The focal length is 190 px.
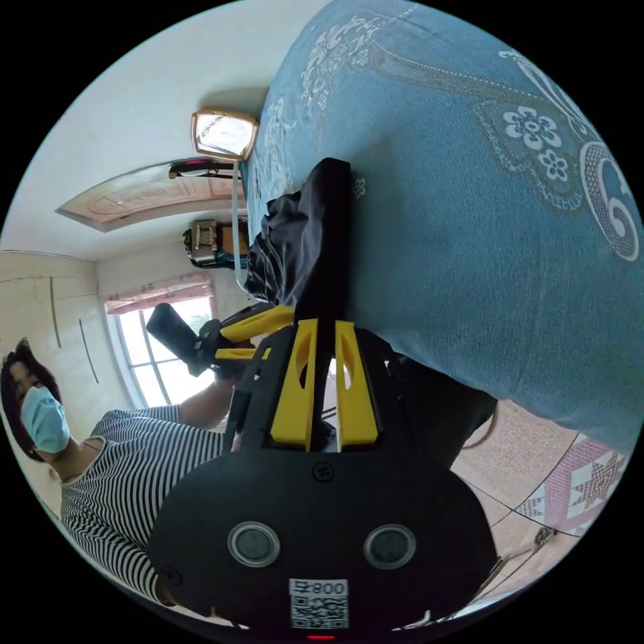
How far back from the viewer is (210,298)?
3399 mm

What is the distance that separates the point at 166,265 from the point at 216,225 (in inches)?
59.26

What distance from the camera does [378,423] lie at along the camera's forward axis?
0.06 m

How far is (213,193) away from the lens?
1730 mm

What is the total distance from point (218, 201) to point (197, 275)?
5.407 ft

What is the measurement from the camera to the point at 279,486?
0.134 ft

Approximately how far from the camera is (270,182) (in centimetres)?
60.1

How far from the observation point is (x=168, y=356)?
11.085ft

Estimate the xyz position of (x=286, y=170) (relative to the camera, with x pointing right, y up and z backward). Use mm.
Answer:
(-116, 460, -433)

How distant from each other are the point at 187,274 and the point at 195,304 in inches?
25.97

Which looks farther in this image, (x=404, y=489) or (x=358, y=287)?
(x=358, y=287)

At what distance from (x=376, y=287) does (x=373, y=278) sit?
0.01 meters

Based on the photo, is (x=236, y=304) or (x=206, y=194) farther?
(x=236, y=304)

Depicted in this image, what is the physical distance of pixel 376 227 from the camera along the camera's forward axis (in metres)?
0.18

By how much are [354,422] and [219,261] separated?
3.35 m

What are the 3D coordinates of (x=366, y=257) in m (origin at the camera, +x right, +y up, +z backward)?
(0.047, 0.081, -0.206)

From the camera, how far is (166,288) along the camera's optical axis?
2.82 metres

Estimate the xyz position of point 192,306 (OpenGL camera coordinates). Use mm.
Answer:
(-2780, 446, -3349)

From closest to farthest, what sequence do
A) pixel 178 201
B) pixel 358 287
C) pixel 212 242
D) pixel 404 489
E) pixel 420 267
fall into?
pixel 404 489, pixel 420 267, pixel 358 287, pixel 178 201, pixel 212 242

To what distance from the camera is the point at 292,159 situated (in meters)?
0.38

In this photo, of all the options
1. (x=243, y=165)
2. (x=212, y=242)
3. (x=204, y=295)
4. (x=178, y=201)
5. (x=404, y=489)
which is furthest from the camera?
(x=204, y=295)

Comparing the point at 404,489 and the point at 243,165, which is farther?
the point at 243,165

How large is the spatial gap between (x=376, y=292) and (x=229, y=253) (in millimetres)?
3132
